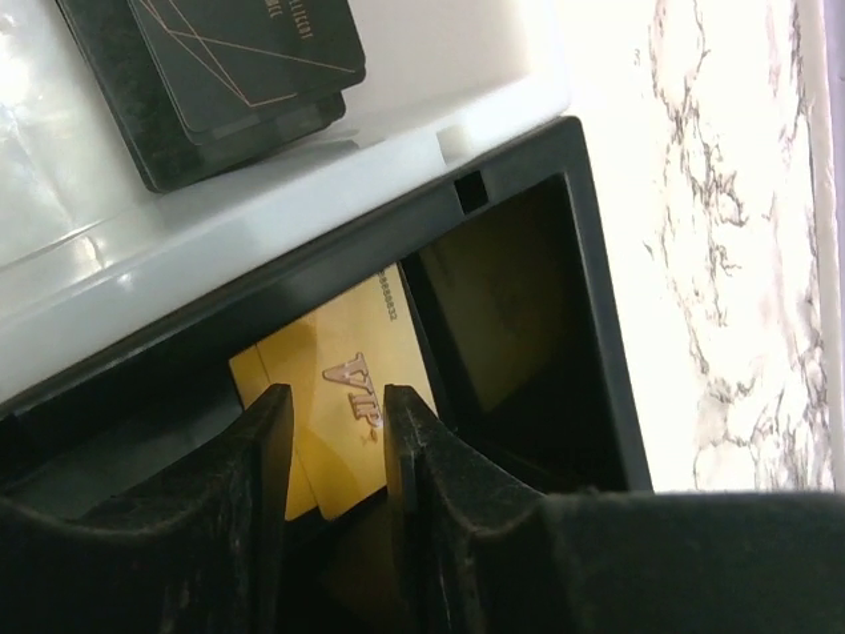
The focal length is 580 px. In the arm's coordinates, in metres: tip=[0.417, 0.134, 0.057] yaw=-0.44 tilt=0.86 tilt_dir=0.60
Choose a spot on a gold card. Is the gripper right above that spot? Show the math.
Gold card: at (343, 352)
Spot straight below the gripper: (285, 367)
Error right in the picture ≈ 0.021 m
Error up in the picture ≈ 0.003 m
Picture right, in the arm's axes = (cos(yaw), sin(yaw)) = (cos(-0.44), sin(-0.44)) = (0.905, -0.426)
Picture up, in the arm's axes = (-sin(yaw), cos(yaw)) = (0.426, 0.905)
Move = error right · picture right + error up · picture up = 0.021 · (0.905, -0.426) + 0.003 · (0.426, 0.905) = (0.020, -0.006) m
Target = tip + move = (0.417, 0.134) + (0.020, -0.006) = (0.437, 0.128) m
Length of the move = √(0.020² + (-0.006)²) = 0.021 m
Lined up (within 0.02 m)? 0.021 ≥ 0.02, so no
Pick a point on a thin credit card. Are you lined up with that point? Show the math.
Thin credit card: at (254, 56)
Spot straight below the gripper: (285, 367)
Error right in the picture ≈ -0.014 m
Error up in the picture ≈ 0.085 m
Picture right, in the arm's axes = (cos(yaw), sin(yaw)) = (cos(-0.44), sin(-0.44)) = (0.905, -0.426)
Picture up, in the arm's axes = (-sin(yaw), cos(yaw)) = (0.426, 0.905)
Move = error right · picture right + error up · picture up = -0.014 · (0.905, -0.426) + 0.085 · (0.426, 0.905) = (0.024, 0.083) m
Target = tip + move = (0.417, 0.134) + (0.024, 0.083) = (0.441, 0.217) m
Length of the move = √(0.024² + 0.083²) = 0.086 m
Lined up (within 0.02 m)? 0.086 ≥ 0.02, so no
